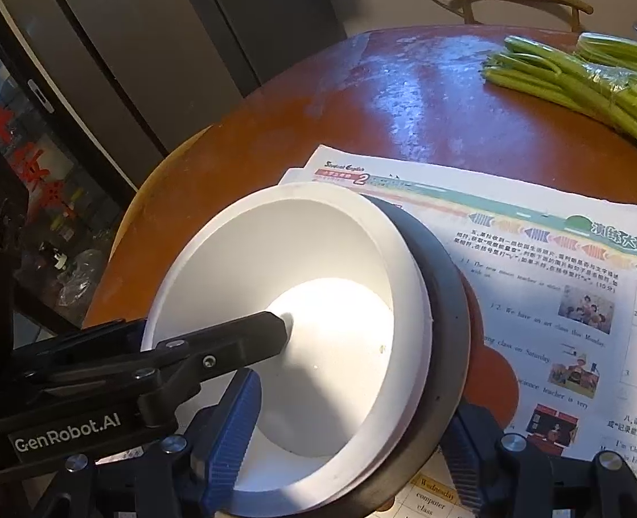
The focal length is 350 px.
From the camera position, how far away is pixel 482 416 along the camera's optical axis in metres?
0.08

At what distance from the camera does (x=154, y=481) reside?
5.8cm

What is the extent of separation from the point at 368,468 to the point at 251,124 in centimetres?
44.0

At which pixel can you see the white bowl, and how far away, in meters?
(326, 273), 0.144 meters

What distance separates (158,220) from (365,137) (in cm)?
24.6

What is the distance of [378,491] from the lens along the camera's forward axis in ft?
0.25

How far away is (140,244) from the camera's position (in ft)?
1.18

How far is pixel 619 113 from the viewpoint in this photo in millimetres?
199

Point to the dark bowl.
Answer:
[448,296]

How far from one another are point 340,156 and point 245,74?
0.64m

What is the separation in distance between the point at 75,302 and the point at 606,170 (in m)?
1.56

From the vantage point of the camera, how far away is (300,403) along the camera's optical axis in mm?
127

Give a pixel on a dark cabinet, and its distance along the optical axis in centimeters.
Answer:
(132, 28), 69.2 centimeters

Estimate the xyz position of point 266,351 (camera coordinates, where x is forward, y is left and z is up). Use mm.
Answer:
(134, 21, -36)

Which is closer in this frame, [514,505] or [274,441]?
[514,505]

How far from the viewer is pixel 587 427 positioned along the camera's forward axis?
0.12 meters

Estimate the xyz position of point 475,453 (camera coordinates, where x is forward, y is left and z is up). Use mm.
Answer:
(66, -36, -45)

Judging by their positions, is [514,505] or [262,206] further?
[262,206]

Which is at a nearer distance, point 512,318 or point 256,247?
point 256,247

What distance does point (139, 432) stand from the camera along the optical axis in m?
0.08
